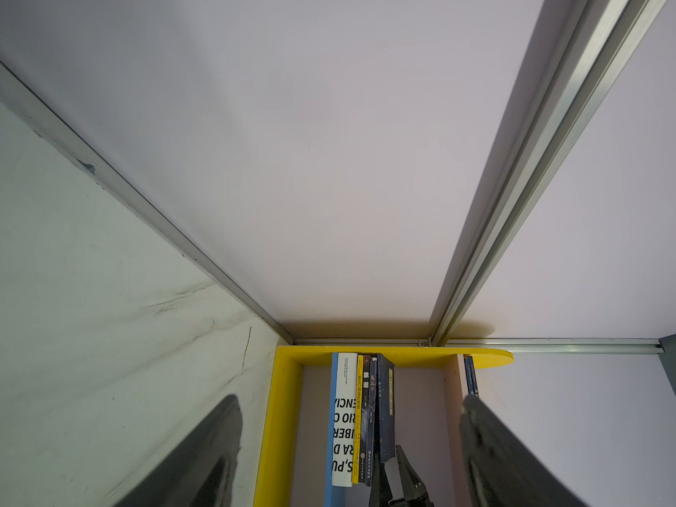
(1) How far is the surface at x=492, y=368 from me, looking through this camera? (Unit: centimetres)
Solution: 74.6
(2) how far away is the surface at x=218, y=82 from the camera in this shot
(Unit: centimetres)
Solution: 22.0
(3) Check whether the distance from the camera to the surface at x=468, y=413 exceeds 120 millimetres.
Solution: no
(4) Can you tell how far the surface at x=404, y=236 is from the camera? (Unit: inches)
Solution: 14.7
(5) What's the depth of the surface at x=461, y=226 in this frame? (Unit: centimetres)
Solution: 34.6
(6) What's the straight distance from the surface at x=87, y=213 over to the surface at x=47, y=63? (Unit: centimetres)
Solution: 10.5
